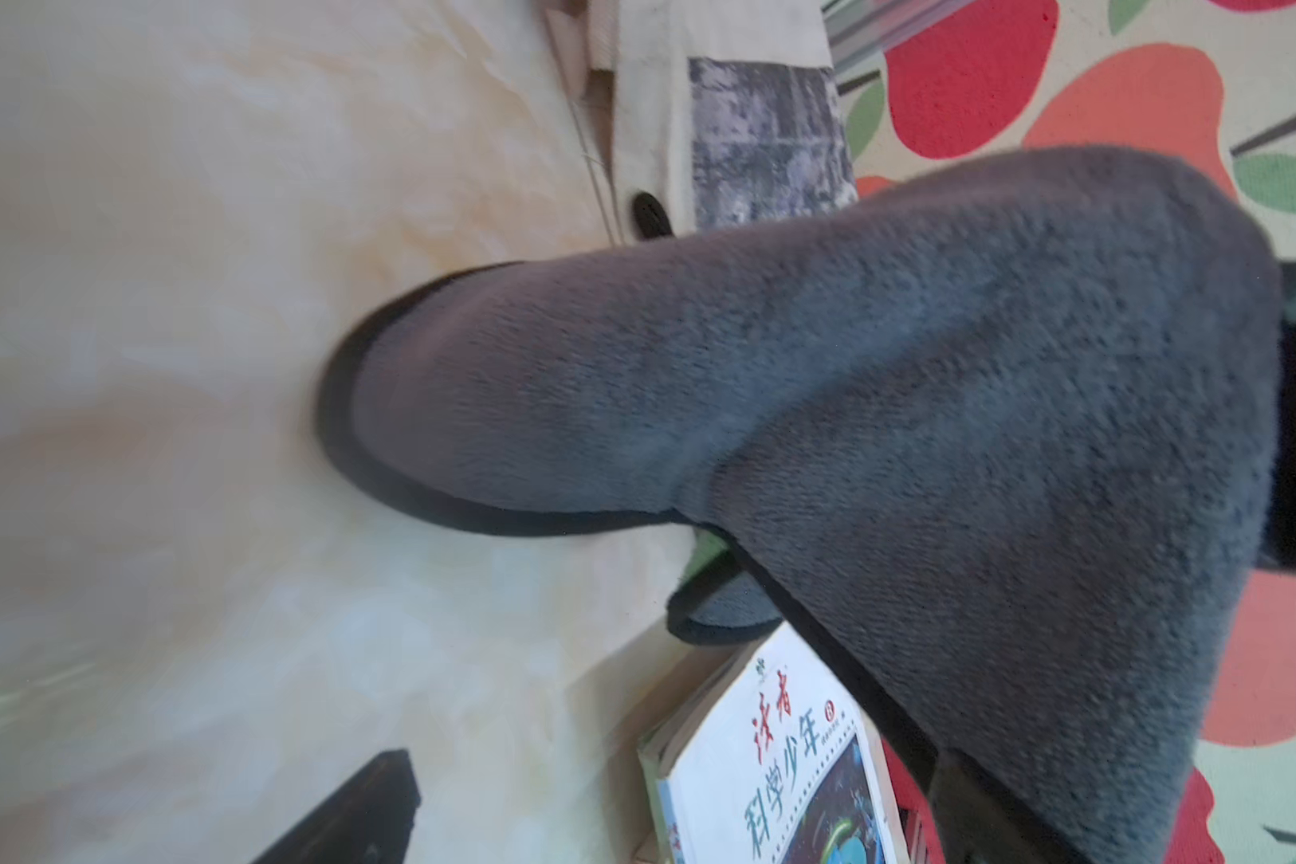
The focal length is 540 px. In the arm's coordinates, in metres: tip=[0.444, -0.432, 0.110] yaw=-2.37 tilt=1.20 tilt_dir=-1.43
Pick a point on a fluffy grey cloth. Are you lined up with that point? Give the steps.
Fluffy grey cloth: pixel (951, 390)
Where the gripper would land if it went straight down: (382, 748)
Error right in the picture ≈ 0.003 m
Error up in the picture ≈ 0.057 m
Picture right, in the arm's axes = (cos(yaw), sin(yaw)) = (cos(-2.37), sin(-2.37)) = (-0.717, -0.697)
Picture up, in the arm's axes = (-sin(yaw), cos(yaw)) = (0.697, -0.717)
Move = error right · picture right + error up · picture up = 0.003 · (-0.717, -0.697) + 0.057 · (0.697, -0.717) = (0.038, -0.043) m
Target = tip + move = (0.444, -0.432) + (0.038, -0.043) = (0.482, -0.475) m
Distance to move = √(0.038² + (-0.043)²) = 0.057 m
Lined up (within 0.02 m)? 0.057 ≥ 0.02, so no
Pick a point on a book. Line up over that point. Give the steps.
Book: pixel (759, 759)
Where the gripper would land if it went straight down: (382, 748)
Error right in the picture ≈ 0.160 m
Error up in the picture ≈ -0.012 m
Picture right, in the arm's axes = (cos(yaw), sin(yaw)) = (cos(-2.37), sin(-2.37)) = (-0.717, -0.697)
Picture up, in the arm's axes = (-sin(yaw), cos(yaw)) = (0.697, -0.717)
Move = error right · picture right + error up · picture up = 0.160 · (-0.717, -0.697) + (-0.012) · (0.697, -0.717) = (-0.123, -0.103) m
Target = tip + move = (0.444, -0.432) + (-0.123, -0.103) = (0.321, -0.535) m
Distance to move = √((-0.123)² + (-0.103)²) = 0.160 m
Lined up before moving (within 0.02 m)? 0.160 ≥ 0.02, so no
